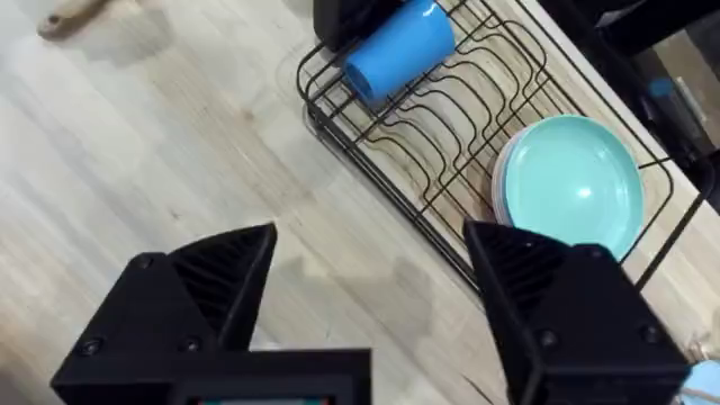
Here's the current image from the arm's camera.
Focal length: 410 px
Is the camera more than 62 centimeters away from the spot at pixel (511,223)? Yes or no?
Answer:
No
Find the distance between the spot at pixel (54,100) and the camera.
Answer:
Approx. 41.2 centimeters
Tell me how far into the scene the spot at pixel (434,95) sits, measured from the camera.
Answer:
Approx. 50.0 centimeters
